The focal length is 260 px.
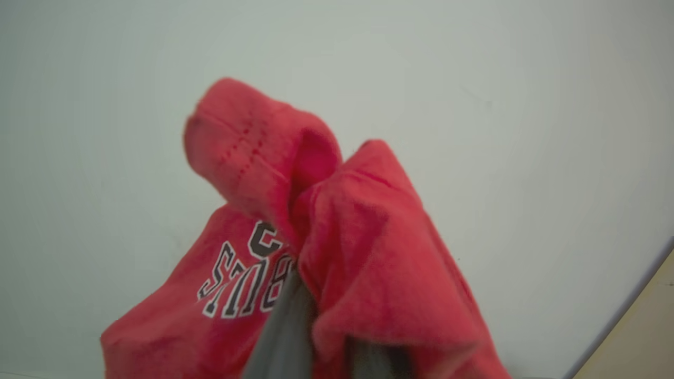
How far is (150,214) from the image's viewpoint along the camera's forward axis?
369 mm

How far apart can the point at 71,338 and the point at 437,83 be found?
2.387ft

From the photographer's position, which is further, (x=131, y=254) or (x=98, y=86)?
(x=131, y=254)

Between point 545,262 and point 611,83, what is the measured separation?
39.5 centimetres

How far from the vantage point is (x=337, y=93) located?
36.4 centimetres

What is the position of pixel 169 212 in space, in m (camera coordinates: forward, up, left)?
(0.373, -0.004, 0.244)

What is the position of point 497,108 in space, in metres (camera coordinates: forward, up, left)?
(0.437, 0.178, -0.286)

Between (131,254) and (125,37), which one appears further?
(131,254)

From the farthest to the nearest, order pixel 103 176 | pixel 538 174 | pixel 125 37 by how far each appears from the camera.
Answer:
pixel 538 174
pixel 103 176
pixel 125 37

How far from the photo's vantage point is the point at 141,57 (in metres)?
0.307

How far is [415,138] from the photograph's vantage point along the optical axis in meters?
0.431

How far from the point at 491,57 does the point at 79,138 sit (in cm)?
58.9

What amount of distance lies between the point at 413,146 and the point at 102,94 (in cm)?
45.0

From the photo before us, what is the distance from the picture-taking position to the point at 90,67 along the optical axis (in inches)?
11.75

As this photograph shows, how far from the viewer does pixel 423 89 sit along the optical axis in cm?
38.3

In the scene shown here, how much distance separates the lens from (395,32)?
1.144ft

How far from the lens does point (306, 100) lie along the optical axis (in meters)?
0.359

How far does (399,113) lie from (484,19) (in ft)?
0.571

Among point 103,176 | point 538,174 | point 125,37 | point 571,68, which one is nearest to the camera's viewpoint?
point 125,37

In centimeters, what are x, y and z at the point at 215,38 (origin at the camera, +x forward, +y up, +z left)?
(31.6, 21.9, 15.2)

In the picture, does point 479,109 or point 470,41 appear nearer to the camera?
point 470,41

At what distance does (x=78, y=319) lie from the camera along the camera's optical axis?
39.5 centimetres

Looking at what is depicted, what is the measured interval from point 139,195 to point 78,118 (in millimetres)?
119
